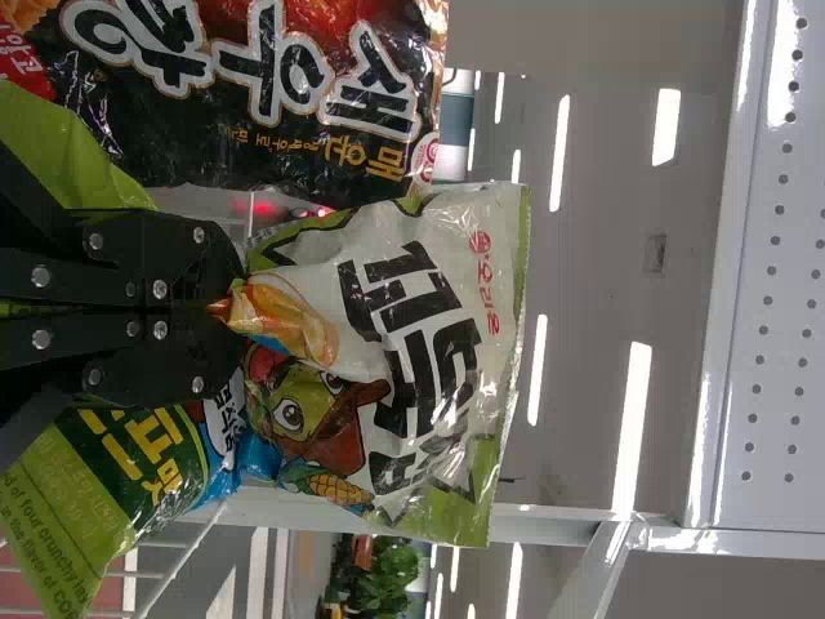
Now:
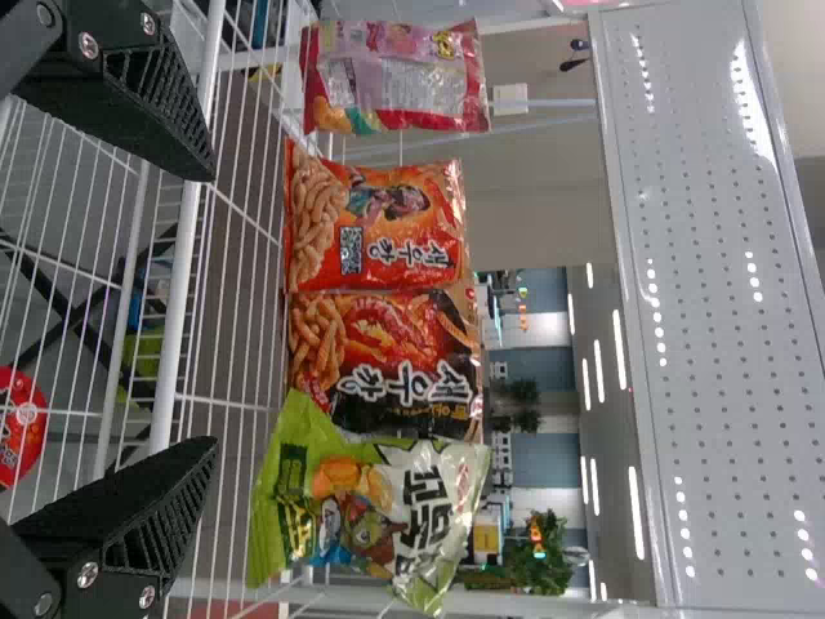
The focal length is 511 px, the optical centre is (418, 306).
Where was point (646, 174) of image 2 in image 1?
out of view
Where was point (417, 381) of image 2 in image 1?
[295, 60]
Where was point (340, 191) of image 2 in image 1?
out of view
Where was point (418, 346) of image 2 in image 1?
out of view
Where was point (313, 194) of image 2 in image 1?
out of view
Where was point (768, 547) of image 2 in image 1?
out of view
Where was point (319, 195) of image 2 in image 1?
out of view
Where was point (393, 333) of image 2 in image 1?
out of view
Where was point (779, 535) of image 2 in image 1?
out of view
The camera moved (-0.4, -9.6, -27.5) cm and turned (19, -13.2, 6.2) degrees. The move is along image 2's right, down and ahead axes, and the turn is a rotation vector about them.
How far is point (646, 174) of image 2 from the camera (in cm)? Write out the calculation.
In image 1: out of view, so can't triangulate
Depth by eye ≈ 56.8 cm
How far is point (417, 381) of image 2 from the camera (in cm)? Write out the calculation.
In image 1: (295, 60)
Lens distortion: small
With the camera's turn undone = (295, 60) rotated by (-19, 13.2, -6.2) degrees = (407, 257)
Shift in y = 257 − 381 = -124 px
Pixels from centre = 257 − 306 = -49 px
Depth = (focal length × move down − pixels from centre × move ahead) / shift = (511 × (-9.6) − (-49) × (-27.5)) / (-124) = (-4905.6 − 1347.5) / (-124) = -6253.1 / (-124) = 50.4 cm
